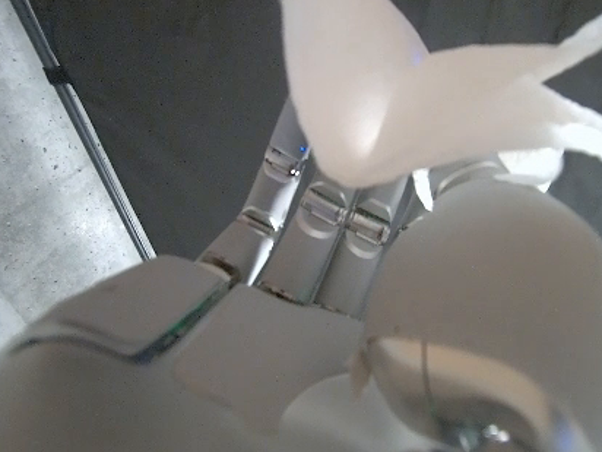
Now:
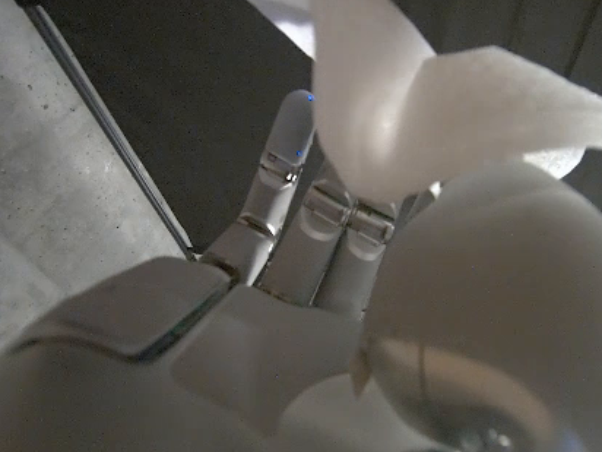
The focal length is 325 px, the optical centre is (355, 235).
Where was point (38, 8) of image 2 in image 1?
[67, 85]
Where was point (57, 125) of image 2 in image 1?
[63, 183]
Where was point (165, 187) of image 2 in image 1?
[158, 243]
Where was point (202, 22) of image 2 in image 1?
[212, 102]
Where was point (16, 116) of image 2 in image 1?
[29, 175]
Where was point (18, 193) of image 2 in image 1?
[17, 246]
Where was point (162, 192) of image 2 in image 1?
[155, 247]
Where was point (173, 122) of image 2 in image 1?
[175, 183]
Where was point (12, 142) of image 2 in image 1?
[21, 198]
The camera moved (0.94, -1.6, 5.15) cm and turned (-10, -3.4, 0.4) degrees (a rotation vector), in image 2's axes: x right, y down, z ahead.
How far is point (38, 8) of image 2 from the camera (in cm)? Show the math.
Match in image 1: (67, 85)
Lens distortion: small, but non-square pixels can throw off triangulation
Depth: about 47.7 cm
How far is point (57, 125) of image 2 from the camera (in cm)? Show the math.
Match in image 1: (63, 183)
Lens distortion: small, but non-square pixels can throw off triangulation
Depth: about 59.3 cm
